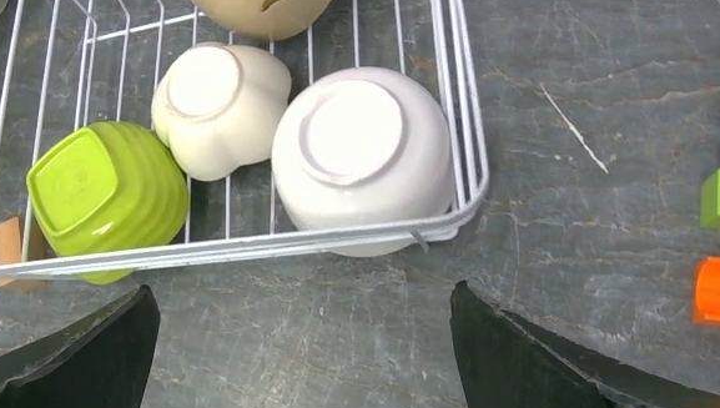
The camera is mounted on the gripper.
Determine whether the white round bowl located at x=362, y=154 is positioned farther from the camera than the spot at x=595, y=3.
nope
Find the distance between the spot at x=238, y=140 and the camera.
33.2 cm
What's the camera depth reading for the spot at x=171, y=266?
34.2 cm
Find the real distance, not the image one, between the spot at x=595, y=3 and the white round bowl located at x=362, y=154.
19.7 cm
